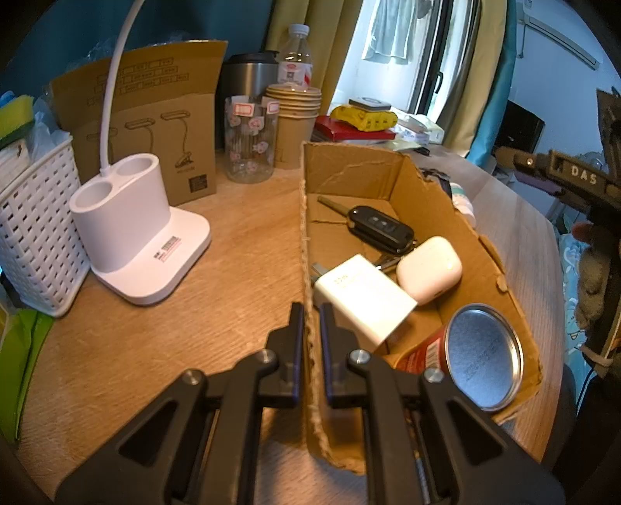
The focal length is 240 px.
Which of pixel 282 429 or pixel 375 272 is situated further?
pixel 375 272

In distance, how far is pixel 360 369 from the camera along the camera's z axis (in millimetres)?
72

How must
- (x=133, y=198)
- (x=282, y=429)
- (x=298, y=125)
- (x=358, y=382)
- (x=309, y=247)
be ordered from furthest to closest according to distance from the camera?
(x=298, y=125) → (x=309, y=247) → (x=133, y=198) → (x=282, y=429) → (x=358, y=382)

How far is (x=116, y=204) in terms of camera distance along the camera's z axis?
12.6cm

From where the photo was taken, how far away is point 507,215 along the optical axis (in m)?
0.350

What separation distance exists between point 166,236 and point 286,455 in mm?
188

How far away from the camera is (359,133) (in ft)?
1.321

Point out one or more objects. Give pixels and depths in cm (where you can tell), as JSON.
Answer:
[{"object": "red tin can", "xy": [481, 356], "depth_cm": 8.0}, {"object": "open cardboard box", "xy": [427, 187], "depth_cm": 20.4}, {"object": "white basket", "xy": [35, 233]}, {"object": "white earbud case", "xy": [429, 268], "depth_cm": 16.0}, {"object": "water bottle", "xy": [297, 54]}, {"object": "brown carton", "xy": [155, 128], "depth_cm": 16.6}]

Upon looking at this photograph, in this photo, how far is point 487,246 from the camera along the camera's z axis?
0.129m

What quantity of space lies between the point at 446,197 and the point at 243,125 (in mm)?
217

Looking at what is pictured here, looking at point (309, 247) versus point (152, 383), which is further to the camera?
point (309, 247)

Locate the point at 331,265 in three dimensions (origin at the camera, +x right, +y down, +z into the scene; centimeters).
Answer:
(1.9, 1.2, 19.9)

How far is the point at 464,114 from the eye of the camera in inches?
33.04

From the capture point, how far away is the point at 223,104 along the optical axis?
10.85 inches

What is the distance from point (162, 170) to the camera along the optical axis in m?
0.199

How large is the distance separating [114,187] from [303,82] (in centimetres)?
30.9

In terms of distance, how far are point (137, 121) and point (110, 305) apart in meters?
0.160

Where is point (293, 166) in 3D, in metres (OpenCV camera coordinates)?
(-0.022, -0.118, 0.319)
